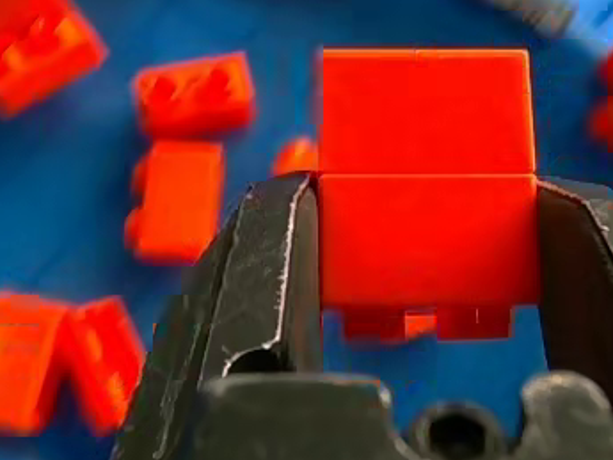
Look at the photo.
(1) How much farther from the camera is the spot at pixel (64, 194) than the spot at pixel (452, 270)? (in centimetres)
Solution: About 9.3 cm further away.
(2) Which is closer to the camera if you compare the spot at pixel (334, 18) and the orange-red block at pixel (427, 183)?
Solution: Closer: the orange-red block at pixel (427, 183)
(3) the camera and the spot at pixel (411, 182) less than 4.8 cm apart?
Solution: no
(4) Estimate how far the spot at pixel (411, 182) lies from the spot at pixel (452, 270) in the physical scene. (in centimetres)
Solution: My estimate is 1.4 cm.
(5) Is the spot at pixel (533, 276) at less than 20 cm from the camera?
Solution: yes
(6) closest to cam between the spot at pixel (553, 253) and the spot at pixel (235, 0)?
Solution: Closer: the spot at pixel (553, 253)
(7) need distance the orange-red block at pixel (427, 183) to the spot at pixel (334, 18)
(in centimetres)
Solution: roughly 12.9 cm
